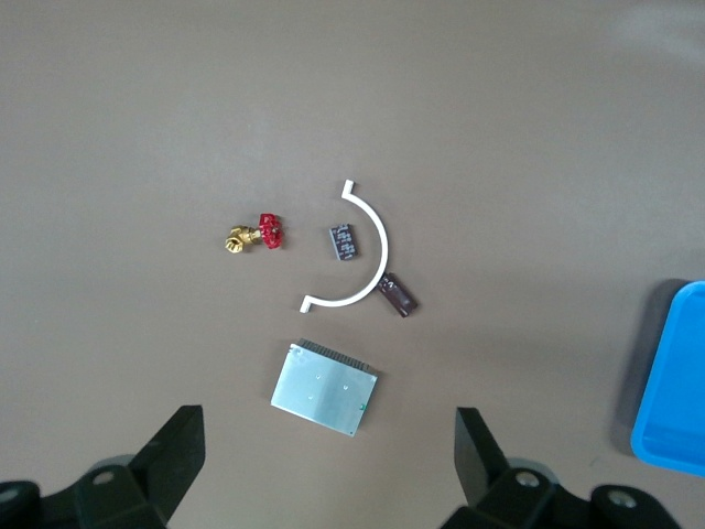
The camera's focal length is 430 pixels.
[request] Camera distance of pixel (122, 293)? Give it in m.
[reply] The camera is 0.657 metres from pixel (122, 293).
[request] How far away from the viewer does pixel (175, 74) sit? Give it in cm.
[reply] Around 61.0 centimetres.
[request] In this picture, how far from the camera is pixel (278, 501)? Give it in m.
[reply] Close to 0.676 metres.
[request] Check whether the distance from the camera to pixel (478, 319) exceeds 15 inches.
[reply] yep
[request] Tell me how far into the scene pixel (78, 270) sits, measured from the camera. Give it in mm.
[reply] Somewhere near 659 millimetres.
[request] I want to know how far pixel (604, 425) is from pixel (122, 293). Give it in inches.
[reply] 29.5 inches or so.
